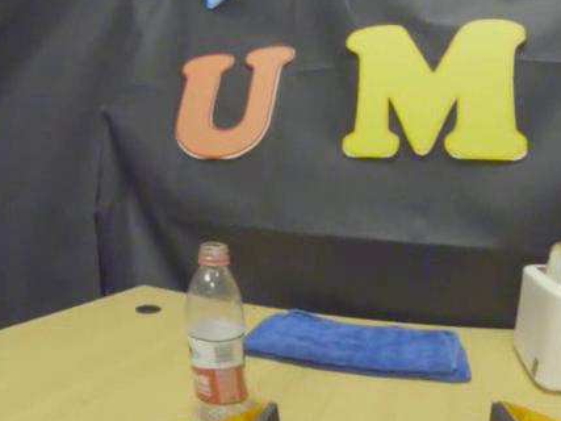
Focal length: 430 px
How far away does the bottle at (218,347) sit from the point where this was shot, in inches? The camera sees the bottle at (218,347) at a depth of 15.7 inches.
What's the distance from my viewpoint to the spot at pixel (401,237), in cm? The spot at pixel (401,237) sits 75.7 centimetres from the camera.
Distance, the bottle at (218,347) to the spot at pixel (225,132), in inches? The Euclidean distance from the bottle at (218,347) to the spot at pixel (225,132) measures 27.9 inches.
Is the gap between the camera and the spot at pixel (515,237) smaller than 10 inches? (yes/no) no
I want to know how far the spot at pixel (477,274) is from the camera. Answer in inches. The distance between the lens and the spot at pixel (477,274) is 27.1 inches.
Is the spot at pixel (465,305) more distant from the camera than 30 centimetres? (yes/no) yes
